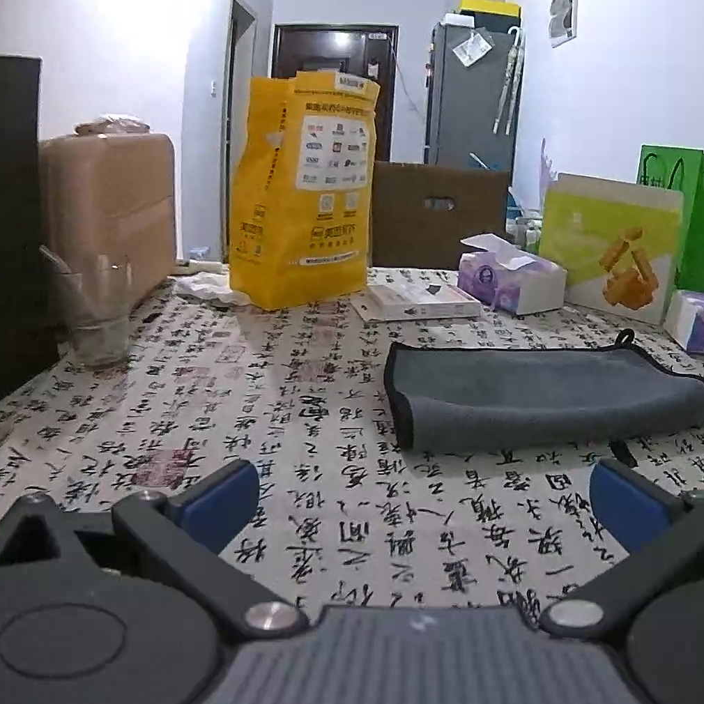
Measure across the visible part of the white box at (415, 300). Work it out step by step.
Actual span ~ 16.1 cm
Endpoints: (352, 304), (474, 298)
Apparent span = sqrt((474 - 352)**2 + (304 - 298)**2) = 122 px
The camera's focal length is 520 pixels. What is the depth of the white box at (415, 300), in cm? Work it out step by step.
Distance = focal length * actual span / apparent span = 520 * 16.1 / 122 = 68.6 cm
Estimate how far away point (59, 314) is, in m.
0.435
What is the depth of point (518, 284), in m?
0.679
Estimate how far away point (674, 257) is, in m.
0.670
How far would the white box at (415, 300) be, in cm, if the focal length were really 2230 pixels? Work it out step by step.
Distance = focal length * actual span / apparent span = 2230 * 16.1 / 122 = 294.3 cm
